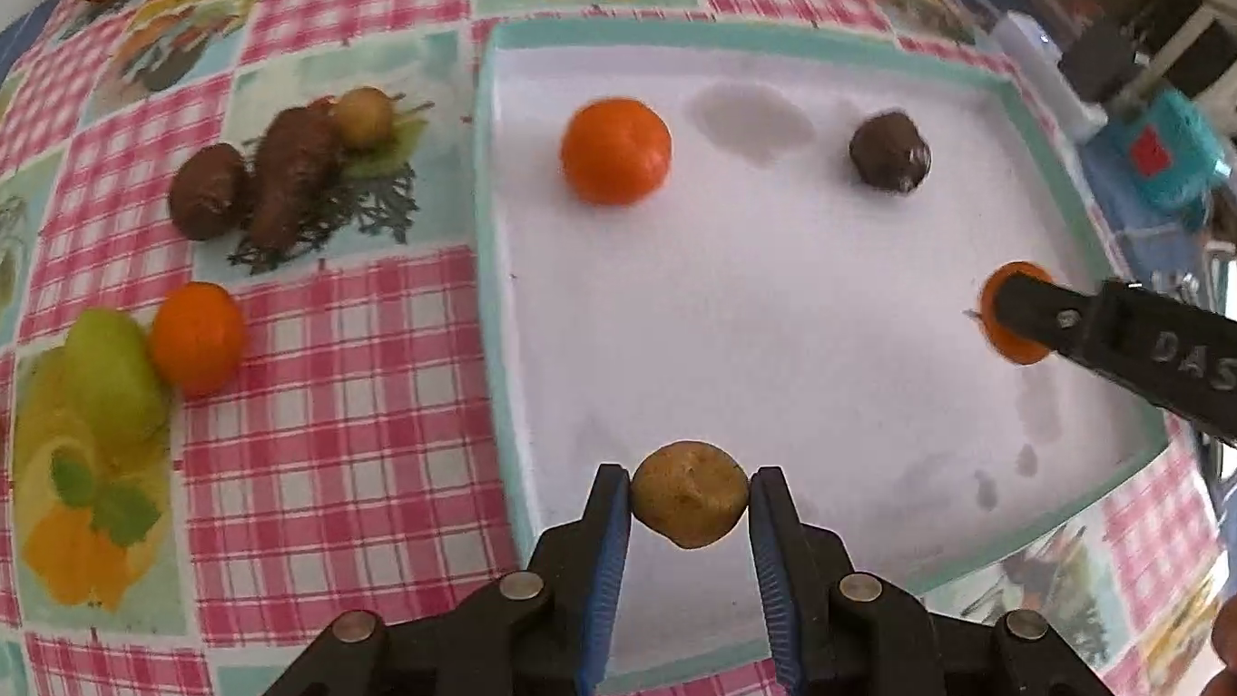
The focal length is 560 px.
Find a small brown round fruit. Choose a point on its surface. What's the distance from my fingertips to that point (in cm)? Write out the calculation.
Where the fingertips would meet: pixel (681, 478), depth ≈ 13.1 cm
Small brown round fruit: pixel (691, 491), depth ≈ 11.1 cm
Ahead = object depth − fingertip depth = 11.1 − 13.1 = -2.0 cm
Right of the fingertips ≈ 0.2 cm
Down from the fingertips ≈ -0.2 cm
Distance = √(ahead² + right² + down²) = √((-2.0)² + 0.2² + (-0.2)²) = 2.0 cm
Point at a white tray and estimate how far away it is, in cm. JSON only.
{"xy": [776, 311], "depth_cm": 20.1}
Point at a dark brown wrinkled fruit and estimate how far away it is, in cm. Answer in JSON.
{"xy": [888, 147], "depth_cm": 21.4}
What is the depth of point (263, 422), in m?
0.144
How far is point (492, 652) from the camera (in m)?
0.061
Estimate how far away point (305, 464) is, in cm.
14.3
